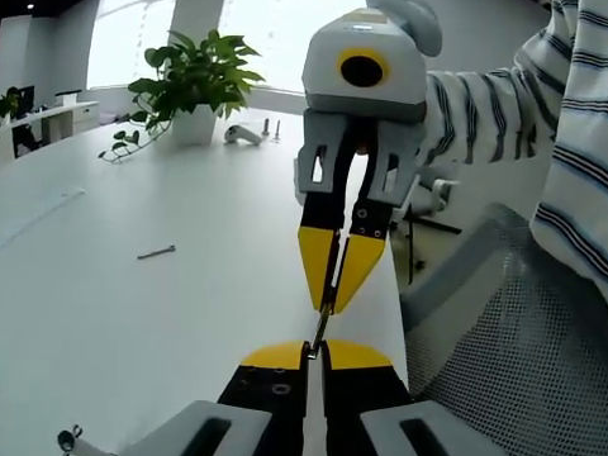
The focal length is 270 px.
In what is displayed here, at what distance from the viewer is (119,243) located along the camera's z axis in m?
0.295

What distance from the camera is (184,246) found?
320mm

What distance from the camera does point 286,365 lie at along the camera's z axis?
88 mm

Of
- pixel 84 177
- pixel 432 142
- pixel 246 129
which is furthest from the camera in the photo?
pixel 246 129

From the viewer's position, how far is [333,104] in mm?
158

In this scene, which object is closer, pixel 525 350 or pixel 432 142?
pixel 525 350

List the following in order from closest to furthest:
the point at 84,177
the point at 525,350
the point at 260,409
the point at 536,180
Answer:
the point at 260,409, the point at 525,350, the point at 84,177, the point at 536,180

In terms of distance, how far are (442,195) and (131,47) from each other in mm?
3675

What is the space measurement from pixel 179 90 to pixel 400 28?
673mm

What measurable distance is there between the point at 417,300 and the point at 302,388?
25.6 cm

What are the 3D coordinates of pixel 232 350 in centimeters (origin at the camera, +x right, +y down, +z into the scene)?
(-6.2, 10.5, 20.9)

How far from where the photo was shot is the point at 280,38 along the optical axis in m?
1.946

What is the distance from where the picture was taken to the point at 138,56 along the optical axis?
2.256m

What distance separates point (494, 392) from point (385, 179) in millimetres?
197

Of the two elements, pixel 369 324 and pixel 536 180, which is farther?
pixel 536 180

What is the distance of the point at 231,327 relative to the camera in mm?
230

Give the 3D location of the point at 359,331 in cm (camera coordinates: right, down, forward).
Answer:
(5.4, 10.3, 24.9)

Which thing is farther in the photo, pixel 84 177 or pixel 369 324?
pixel 84 177

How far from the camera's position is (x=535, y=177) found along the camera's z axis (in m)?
1.698

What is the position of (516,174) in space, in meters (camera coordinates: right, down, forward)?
(1.827, -0.458, 1.745)

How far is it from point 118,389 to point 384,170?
9.97 inches

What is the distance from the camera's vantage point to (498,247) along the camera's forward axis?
8.69 inches

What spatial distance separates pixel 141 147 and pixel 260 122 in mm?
722
